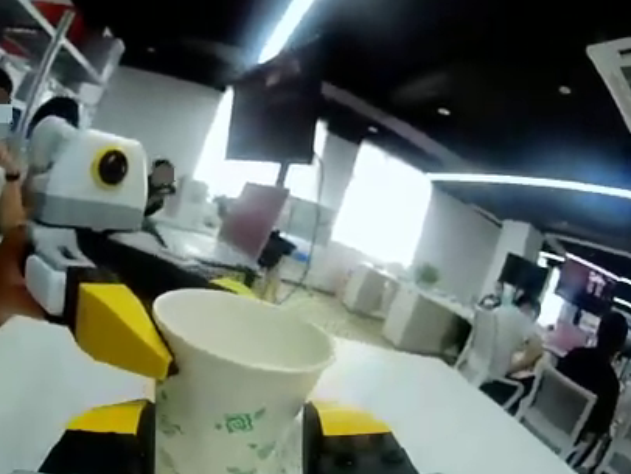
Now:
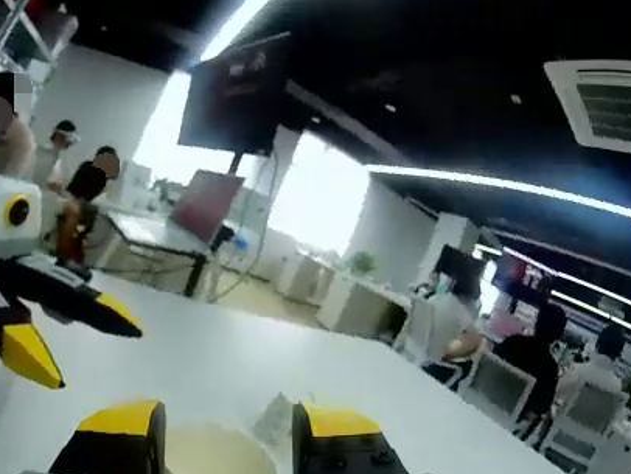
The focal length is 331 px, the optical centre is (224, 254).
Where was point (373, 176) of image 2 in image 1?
[435, 184]
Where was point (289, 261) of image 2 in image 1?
[355, 274]
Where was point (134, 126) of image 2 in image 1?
[191, 143]
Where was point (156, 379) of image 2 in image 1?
hidden
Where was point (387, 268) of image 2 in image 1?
[453, 279]
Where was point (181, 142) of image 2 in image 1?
[228, 155]
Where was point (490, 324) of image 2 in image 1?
[553, 336]
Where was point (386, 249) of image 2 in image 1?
[451, 259]
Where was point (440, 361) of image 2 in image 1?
[502, 377]
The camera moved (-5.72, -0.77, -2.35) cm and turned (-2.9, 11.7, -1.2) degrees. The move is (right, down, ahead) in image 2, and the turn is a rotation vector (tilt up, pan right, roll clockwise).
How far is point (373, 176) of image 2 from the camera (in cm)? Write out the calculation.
In image 1: (435, 184)
Lens distortion: too large to triangulate
Depth by eye ~ 582.0 cm
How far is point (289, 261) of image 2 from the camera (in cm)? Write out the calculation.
In image 1: (355, 274)
Lens distortion: too large to triangulate
Depth by eye ~ 512.5 cm
